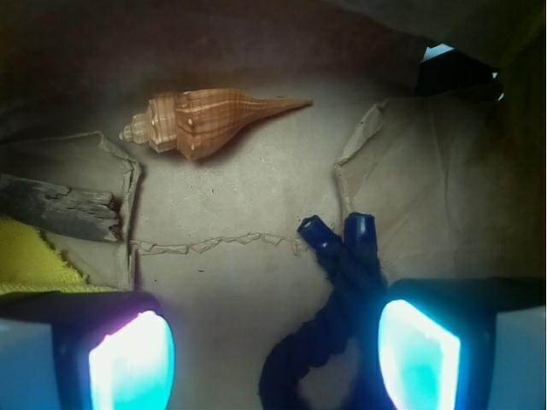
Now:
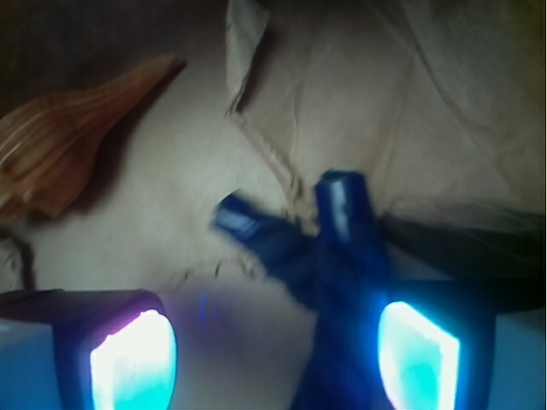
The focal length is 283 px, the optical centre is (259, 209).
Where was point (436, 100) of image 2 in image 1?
[440, 205]
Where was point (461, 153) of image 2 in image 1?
[439, 239]
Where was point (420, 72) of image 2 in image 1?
[440, 186]
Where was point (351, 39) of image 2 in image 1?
[414, 149]
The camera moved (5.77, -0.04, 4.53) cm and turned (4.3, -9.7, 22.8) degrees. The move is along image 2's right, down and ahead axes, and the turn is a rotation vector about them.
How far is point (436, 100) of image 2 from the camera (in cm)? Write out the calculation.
Match in image 1: (440, 205)
Lens distortion: too large to triangulate
Depth by eye ≈ 8.2 cm
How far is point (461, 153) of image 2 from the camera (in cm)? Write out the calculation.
Match in image 1: (439, 239)
Lens distortion: too large to triangulate
Depth by eye ≈ 8.0 cm
